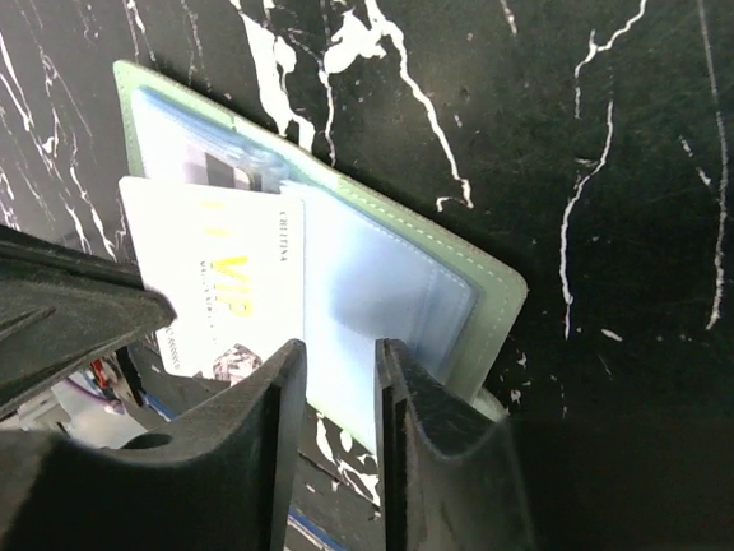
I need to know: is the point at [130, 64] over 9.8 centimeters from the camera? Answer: Yes
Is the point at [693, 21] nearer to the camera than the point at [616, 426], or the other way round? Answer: The point at [616, 426]
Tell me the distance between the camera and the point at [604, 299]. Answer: 10.8 centimeters
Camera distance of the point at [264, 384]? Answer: 10.1 centimeters
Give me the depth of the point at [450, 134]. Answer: 11.4 centimeters
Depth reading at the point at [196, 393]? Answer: 31.3 centimeters
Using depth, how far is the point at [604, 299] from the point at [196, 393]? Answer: 26.8 centimeters
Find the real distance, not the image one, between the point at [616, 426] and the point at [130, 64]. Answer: 19.1 centimeters
